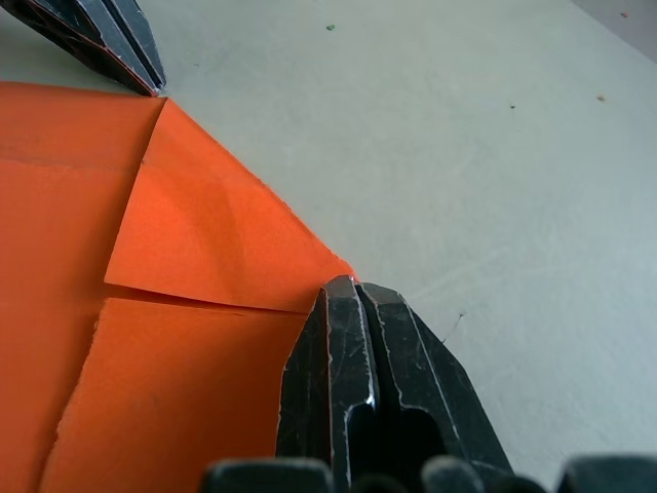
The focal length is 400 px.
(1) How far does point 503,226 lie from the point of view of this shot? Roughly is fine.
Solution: 13 cm
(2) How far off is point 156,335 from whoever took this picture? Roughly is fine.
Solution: 9 cm
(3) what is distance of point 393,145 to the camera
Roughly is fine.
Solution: 14 cm
